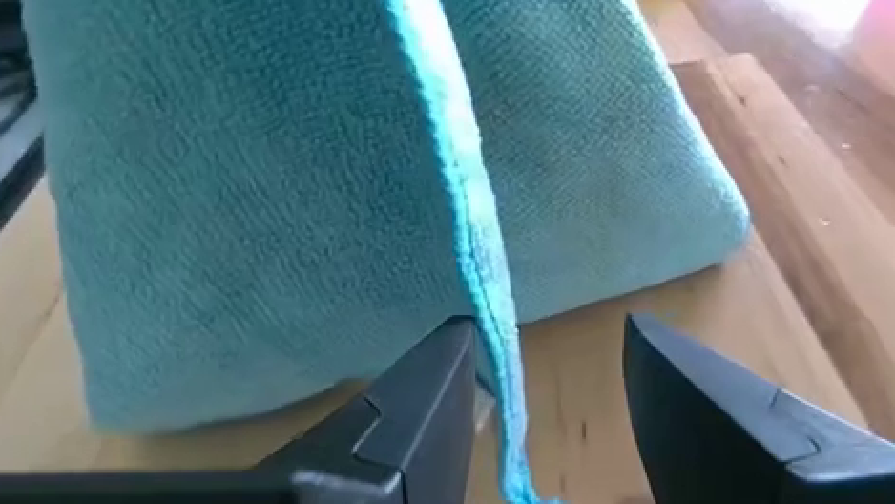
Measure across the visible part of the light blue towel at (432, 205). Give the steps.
Physical span ≈ 17.6 cm
Endpoints: (58, 205), (743, 205)
Span in pixels = 743 - 58 = 685 px
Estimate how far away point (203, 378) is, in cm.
16.1
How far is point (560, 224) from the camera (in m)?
0.166
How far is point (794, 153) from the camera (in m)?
0.243
